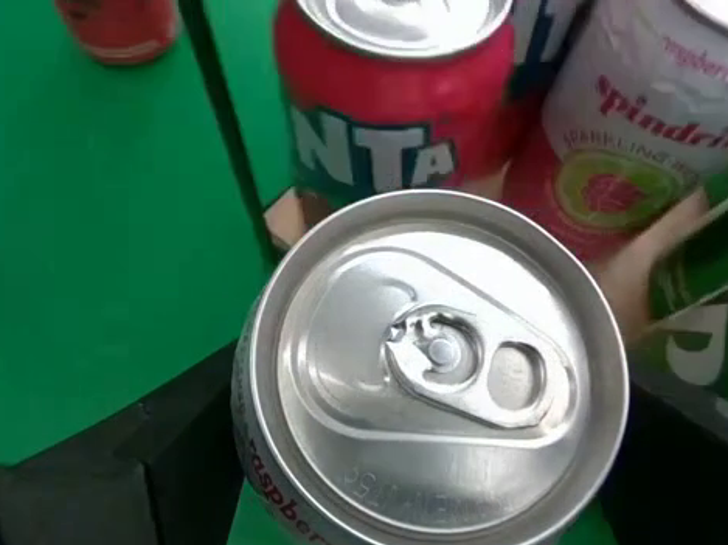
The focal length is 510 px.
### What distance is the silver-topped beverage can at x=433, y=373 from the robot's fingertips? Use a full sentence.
Measured at the fingertips, my distance to the silver-topped beverage can at x=433, y=373 is 36mm.

